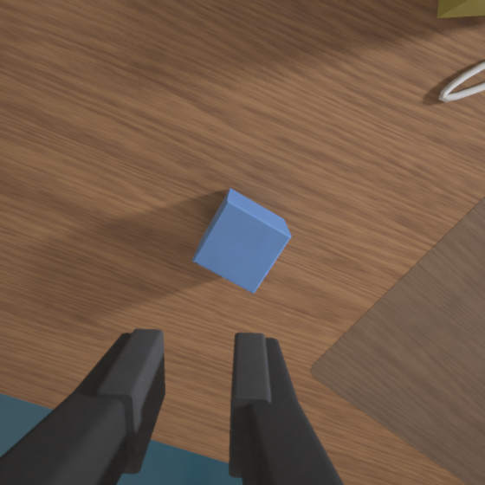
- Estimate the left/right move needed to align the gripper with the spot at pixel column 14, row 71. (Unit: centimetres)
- 12.3 centimetres to the left.
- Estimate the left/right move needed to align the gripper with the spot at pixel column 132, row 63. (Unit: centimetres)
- 5.3 centimetres to the left.
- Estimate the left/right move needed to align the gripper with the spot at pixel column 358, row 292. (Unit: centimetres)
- 9.1 centimetres to the right.
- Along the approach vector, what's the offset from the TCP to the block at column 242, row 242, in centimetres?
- 10.4 centimetres.
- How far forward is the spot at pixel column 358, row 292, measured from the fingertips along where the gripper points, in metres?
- 0.147 metres.
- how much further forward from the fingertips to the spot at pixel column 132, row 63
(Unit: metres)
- 0.140 metres.
